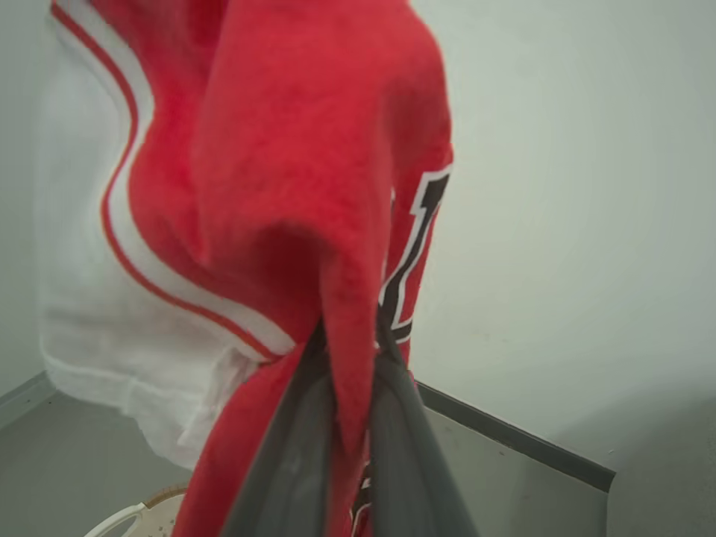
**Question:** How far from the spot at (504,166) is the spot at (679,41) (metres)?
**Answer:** A straight line from the spot at (679,41) to the spot at (504,166) would be 0.19 metres long.

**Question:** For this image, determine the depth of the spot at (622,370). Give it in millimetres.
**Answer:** The camera sees the spot at (622,370) at a depth of 473 millimetres.

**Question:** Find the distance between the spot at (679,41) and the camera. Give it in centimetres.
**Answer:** The camera is separated from the spot at (679,41) by 33 centimetres.

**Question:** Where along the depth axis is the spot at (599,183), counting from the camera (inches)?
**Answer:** The spot at (599,183) has a depth from the camera of 16 inches.

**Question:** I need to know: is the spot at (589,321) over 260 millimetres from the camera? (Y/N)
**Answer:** Y

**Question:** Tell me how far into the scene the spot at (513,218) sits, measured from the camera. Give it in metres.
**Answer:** The estimated depth of the spot at (513,218) from the camera is 0.48 metres.

